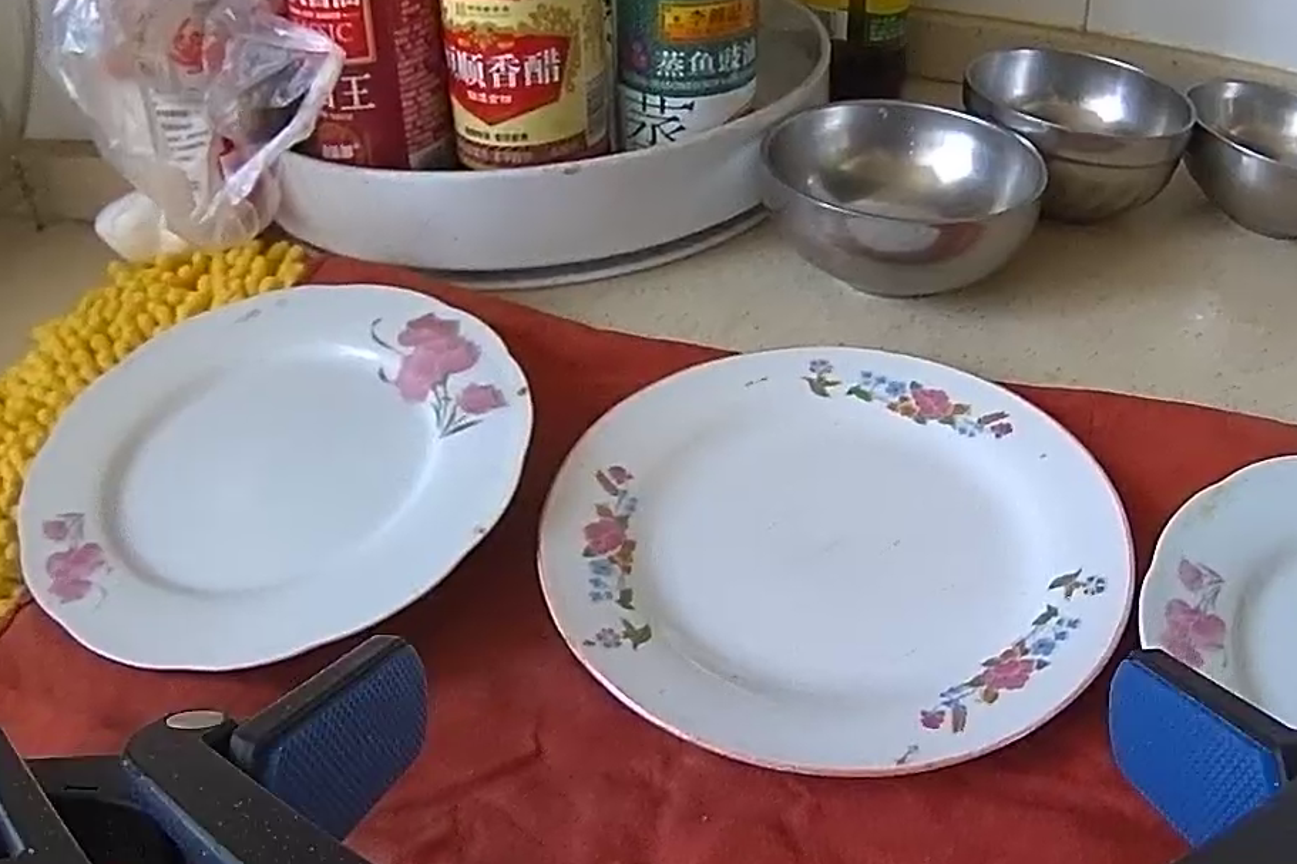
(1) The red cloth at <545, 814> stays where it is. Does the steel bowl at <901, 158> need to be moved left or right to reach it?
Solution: Left
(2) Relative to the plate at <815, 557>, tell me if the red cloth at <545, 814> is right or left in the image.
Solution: Left
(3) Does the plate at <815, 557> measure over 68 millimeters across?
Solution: Yes
